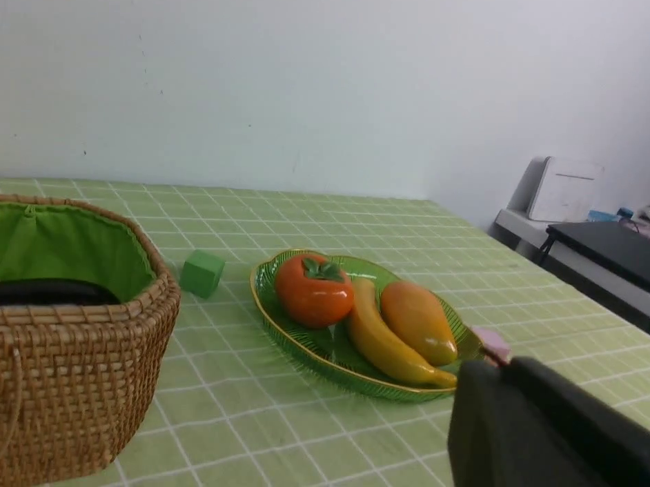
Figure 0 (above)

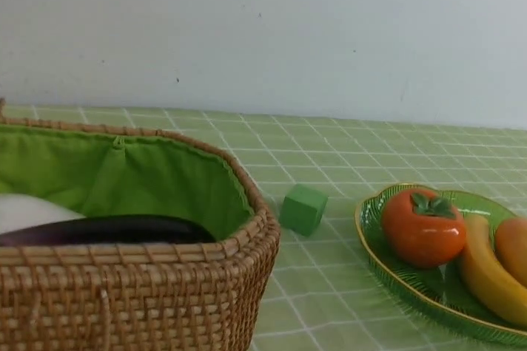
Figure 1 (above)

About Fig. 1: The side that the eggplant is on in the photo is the left.
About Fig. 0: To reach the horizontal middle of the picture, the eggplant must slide right.
